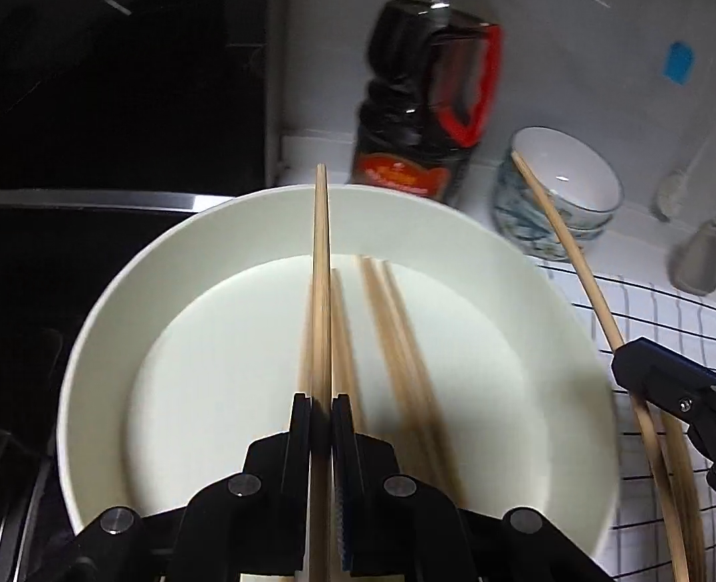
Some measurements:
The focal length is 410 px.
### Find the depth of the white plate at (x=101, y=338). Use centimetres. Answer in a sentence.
The estimated depth of the white plate at (x=101, y=338) from the camera is 17.9 centimetres.

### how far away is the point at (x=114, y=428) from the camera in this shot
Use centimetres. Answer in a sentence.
From the viewpoint of this photo, the point at (x=114, y=428) is 18.4 centimetres away.

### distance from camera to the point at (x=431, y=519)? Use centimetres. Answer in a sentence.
The distance from the camera to the point at (x=431, y=519) comes out to 6.8 centimetres.

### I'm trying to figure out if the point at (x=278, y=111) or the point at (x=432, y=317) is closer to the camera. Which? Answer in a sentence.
Between the point at (x=278, y=111) and the point at (x=432, y=317), the one more in the foreground is the point at (x=432, y=317).

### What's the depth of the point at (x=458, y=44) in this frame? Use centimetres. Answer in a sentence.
The estimated depth of the point at (x=458, y=44) from the camera is 23.2 centimetres.

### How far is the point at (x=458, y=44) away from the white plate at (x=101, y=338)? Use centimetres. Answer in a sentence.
The real-world distance between the point at (x=458, y=44) and the white plate at (x=101, y=338) is approximately 28.0 centimetres.

